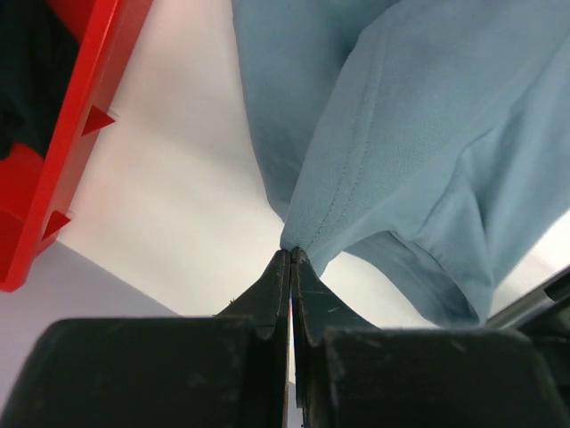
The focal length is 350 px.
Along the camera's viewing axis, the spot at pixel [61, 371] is 32 millimetres out.
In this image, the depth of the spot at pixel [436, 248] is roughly 306 millimetres.
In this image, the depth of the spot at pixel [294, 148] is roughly 301 millimetres.
